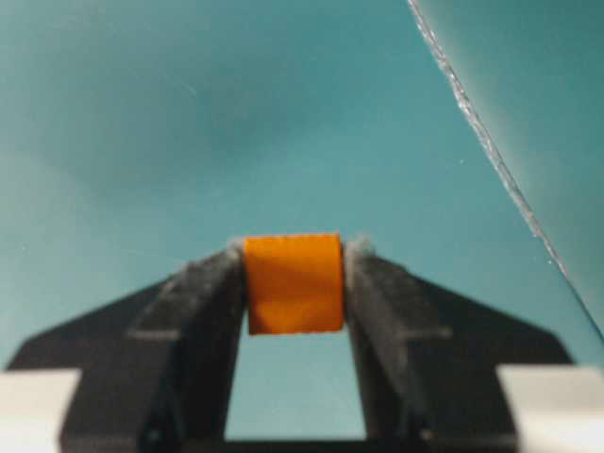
Query: The block at (x=293, y=284) and point (x=293, y=103): which one is nearer to the camera?
1. the block at (x=293, y=284)
2. point (x=293, y=103)
Result: 1
Query: Point (x=89, y=416) and point (x=464, y=286): which one is nearer to the camera?
1. point (x=89, y=416)
2. point (x=464, y=286)
Result: 1
Query: Point (x=480, y=148) and point (x=519, y=347): which one is nearer to the camera?
1. point (x=519, y=347)
2. point (x=480, y=148)
Result: 1
Query: Point (x=245, y=196) is less than 10cm from camera, true?
1. No
2. Yes
Result: 1
Query: Depth of point (x=424, y=242) from the viewer?
1. 16.3cm
2. 31.2cm
Result: 2
